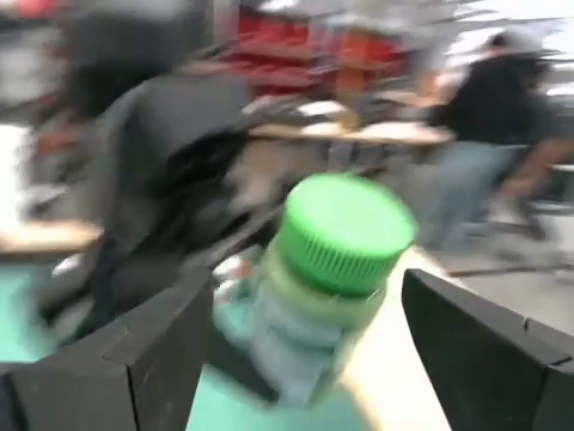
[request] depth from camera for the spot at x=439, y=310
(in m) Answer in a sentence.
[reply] It's about 0.1 m away.
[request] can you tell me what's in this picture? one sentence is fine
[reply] a capped bottle is between the dark jaws of a gripper, with a blurry, cluttered room and a person in jeans in the background.
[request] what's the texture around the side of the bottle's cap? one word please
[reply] ridged
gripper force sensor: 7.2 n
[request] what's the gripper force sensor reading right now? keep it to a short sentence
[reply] the gripper force sensor reads 7.2 n.
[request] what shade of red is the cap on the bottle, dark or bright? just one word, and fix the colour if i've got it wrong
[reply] green
